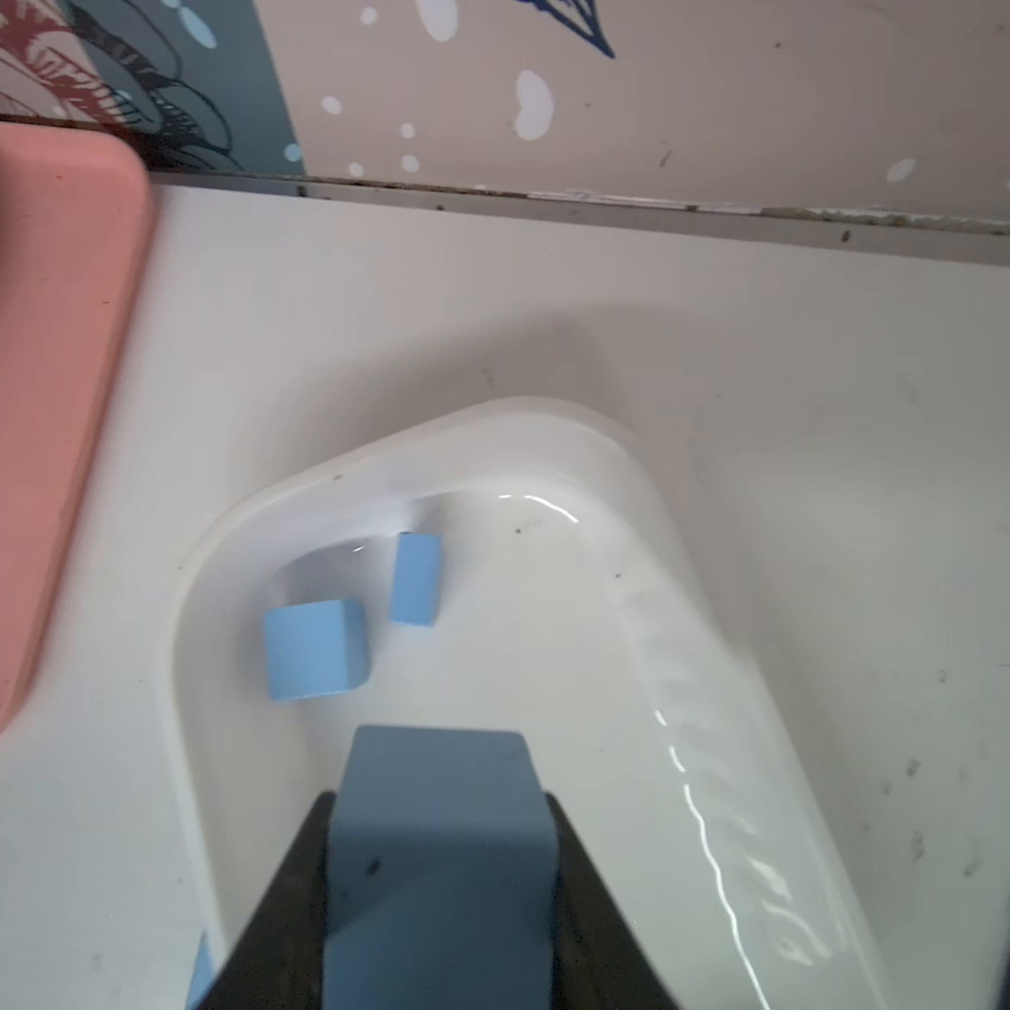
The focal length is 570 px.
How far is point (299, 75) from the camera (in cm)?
24.9
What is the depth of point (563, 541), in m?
0.23
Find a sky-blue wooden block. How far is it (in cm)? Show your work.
Position in the image: (443, 836)
Edges: (326, 867), (555, 874)
Size in pixels = √((555 − 326)² + (874 − 867)²) = 229 px
Physical size ≈ 3.1 cm
Depth = focal length × physical size / size in pixels = 570 × 3.1 / 229 = 7.7 cm
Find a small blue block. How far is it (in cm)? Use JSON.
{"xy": [314, 633], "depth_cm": 19.8}
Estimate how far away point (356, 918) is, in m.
0.07
